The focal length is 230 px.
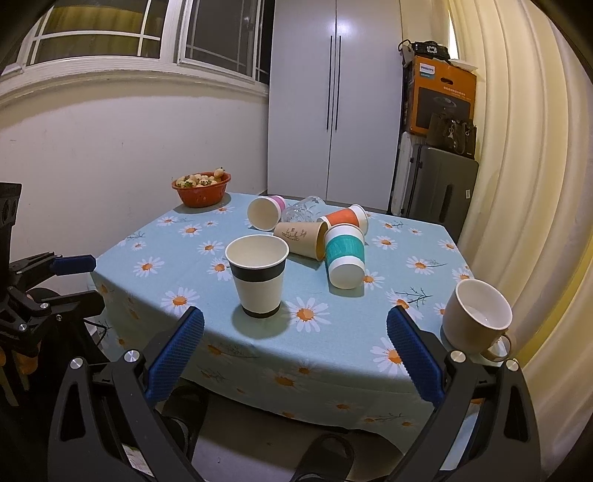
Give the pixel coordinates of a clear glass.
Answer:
[302, 209]

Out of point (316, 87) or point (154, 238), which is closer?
point (154, 238)

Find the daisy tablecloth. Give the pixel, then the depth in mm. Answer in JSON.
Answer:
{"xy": [407, 281], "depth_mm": 360}

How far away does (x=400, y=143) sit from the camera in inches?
55.89

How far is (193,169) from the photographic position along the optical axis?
3.334 ft

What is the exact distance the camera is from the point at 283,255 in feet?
0.90

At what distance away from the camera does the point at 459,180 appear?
0.96 m

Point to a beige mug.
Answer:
[476,315]

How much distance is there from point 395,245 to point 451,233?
37.69 inches

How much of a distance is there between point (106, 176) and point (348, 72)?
1.61 metres

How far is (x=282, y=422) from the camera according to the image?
476 millimetres

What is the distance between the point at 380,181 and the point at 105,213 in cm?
169.4

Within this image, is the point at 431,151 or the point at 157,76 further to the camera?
the point at 431,151

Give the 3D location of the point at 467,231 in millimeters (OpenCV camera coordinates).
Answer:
(988, -89, 1016)

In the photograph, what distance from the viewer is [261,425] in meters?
0.46

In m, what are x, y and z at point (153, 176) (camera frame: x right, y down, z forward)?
(-0.574, -0.287, 0.773)

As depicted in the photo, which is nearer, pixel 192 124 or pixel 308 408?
pixel 308 408

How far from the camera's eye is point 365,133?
1455mm

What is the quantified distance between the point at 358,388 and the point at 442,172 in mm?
1184

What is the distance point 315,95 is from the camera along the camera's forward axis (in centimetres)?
141.4
